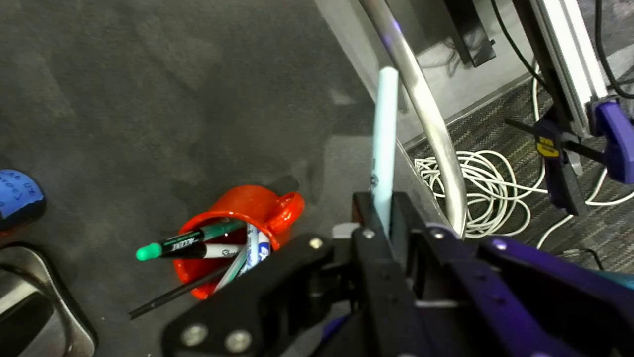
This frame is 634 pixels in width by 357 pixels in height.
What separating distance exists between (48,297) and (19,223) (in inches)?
3.57

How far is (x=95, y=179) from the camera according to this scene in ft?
1.252

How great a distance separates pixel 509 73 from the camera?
110.6cm

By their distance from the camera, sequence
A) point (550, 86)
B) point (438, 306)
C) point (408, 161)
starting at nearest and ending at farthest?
point (438, 306) < point (408, 161) < point (550, 86)

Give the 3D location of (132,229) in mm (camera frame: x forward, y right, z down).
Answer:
(396, -202, 55)

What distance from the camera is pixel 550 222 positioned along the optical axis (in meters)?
1.228

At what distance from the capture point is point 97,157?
0.374m

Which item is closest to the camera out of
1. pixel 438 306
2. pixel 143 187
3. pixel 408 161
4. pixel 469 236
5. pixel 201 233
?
pixel 438 306

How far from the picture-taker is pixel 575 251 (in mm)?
1247

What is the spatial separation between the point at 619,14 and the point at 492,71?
0.805 m

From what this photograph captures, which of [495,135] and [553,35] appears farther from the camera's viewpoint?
[495,135]

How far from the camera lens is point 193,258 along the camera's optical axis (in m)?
0.293

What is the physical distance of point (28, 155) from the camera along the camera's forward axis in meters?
0.381

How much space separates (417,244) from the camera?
0.433 ft

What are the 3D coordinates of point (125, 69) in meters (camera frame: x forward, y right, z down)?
(0.342, -0.181, -0.103)

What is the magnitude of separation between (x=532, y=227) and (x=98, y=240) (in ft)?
4.225

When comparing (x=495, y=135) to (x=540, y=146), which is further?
(x=495, y=135)

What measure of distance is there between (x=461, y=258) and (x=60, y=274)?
47.5 cm

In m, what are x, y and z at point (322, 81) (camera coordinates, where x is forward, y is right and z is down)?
(0.326, 0.004, -0.088)

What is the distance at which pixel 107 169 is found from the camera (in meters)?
0.377

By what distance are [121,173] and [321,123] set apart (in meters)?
0.214

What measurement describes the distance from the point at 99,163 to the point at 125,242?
0.091m

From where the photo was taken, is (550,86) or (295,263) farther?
(550,86)
